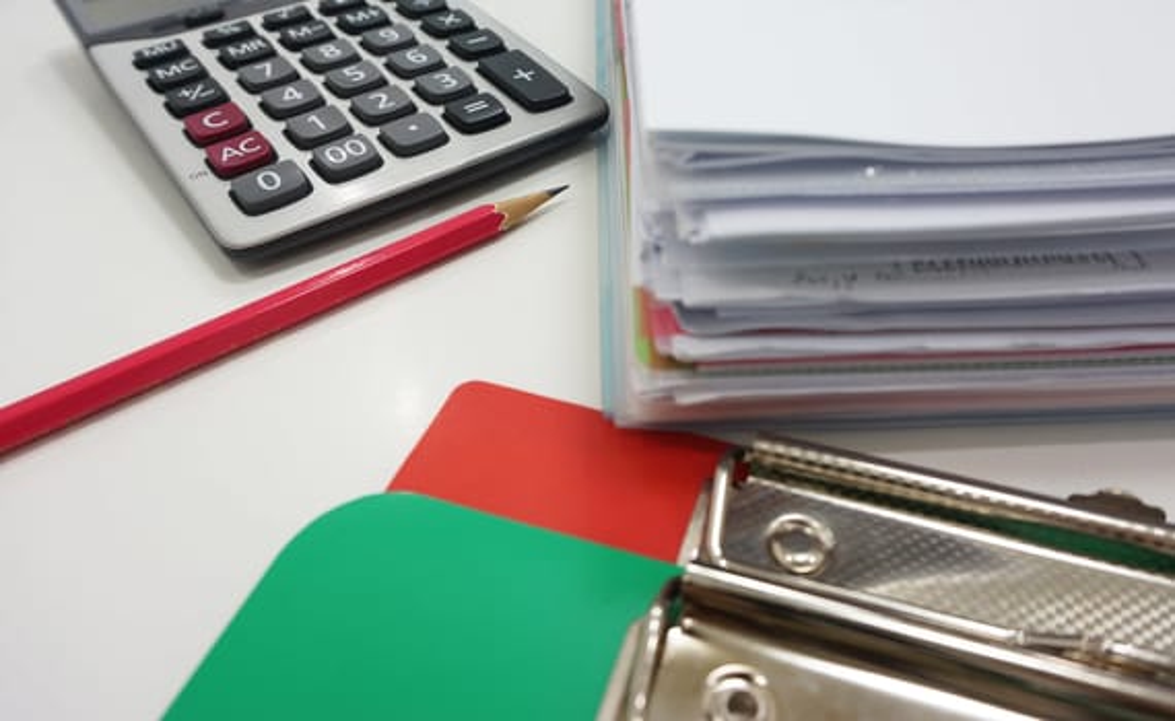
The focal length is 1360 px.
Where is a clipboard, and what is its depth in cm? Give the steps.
Pixel: (561, 468)
Edges: (421, 439), (697, 497)
Size in pixels = √((697 - 421)² + (497 - 439)²) = 282 px
Physical size ≈ 5.7 cm
Distance from the camera = focal length × physical size / size in pixels = 1360 × 5.7 / 282 = 27.5 cm
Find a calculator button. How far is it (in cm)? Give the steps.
Pixel: (524, 81)
Edges: (481, 60), (567, 101)
Size in pixels = √((567 - 481)² + (101 - 60)²) = 95 px
Physical size ≈ 2.4 cm
Distance from the camera = focal length × physical size / size in pixels = 1360 × 2.4 / 95 = 34.4 cm
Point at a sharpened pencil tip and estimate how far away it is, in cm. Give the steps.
Pixel: (524, 207)
Edges: (501, 217), (567, 186)
Size in pixels = √((567 - 501)² + (217 - 186)²) = 73 px
Physical size ≈ 1.7 cm
Distance from the camera = focal length × physical size / size in pixels = 1360 × 1.7 / 73 = 31.7 cm
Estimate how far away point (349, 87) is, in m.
0.336
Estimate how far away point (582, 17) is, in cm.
40.1
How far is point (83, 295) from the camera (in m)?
0.309
